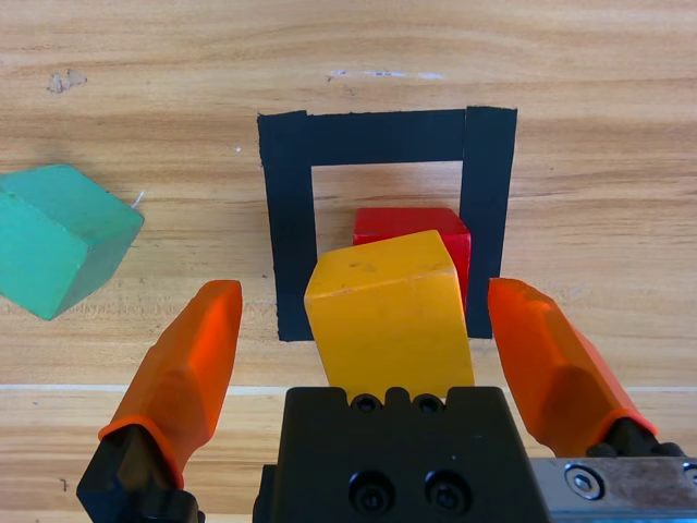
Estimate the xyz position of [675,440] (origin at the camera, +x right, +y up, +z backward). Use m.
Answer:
(0.170, -0.088, -0.220)

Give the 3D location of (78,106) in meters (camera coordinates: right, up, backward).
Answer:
(-0.110, 0.067, -0.173)

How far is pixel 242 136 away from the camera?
17.4 centimetres

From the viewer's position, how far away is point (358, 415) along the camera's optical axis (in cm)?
6.7

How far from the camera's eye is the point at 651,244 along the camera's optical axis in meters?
0.183

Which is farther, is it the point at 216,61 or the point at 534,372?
the point at 216,61

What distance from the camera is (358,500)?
5.7 centimetres

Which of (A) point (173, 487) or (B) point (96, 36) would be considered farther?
(B) point (96, 36)

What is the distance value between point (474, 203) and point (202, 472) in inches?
8.17

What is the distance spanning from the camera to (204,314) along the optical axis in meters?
0.117

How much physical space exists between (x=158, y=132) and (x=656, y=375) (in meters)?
0.255

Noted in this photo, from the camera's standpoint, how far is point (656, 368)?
8.06 inches

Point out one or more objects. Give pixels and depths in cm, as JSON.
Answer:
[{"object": "yellow cube", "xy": [387, 311], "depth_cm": 11.2}, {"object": "red cube", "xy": [394, 222], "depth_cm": 16.3}]

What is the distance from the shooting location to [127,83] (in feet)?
0.554

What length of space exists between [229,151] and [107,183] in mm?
57

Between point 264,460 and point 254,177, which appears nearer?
point 254,177

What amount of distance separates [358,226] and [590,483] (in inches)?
4.44

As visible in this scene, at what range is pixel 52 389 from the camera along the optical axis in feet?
0.739
